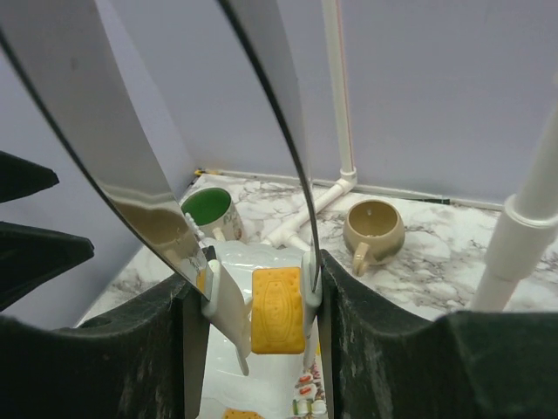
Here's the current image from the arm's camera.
Assuming grippers parked at each side edge of the image and the closer one picks things up, will the right gripper pick up the tan mug near (372, 229)?
(a) no (b) yes
Answer: b
Between the tan mug near (372, 229) and the green-lined mug near (212, 209), which would max() with key set to pixel x return, the tan mug near (372, 229) or the green-lined mug near (212, 209)?
(a) the tan mug (b) the green-lined mug
Answer: a
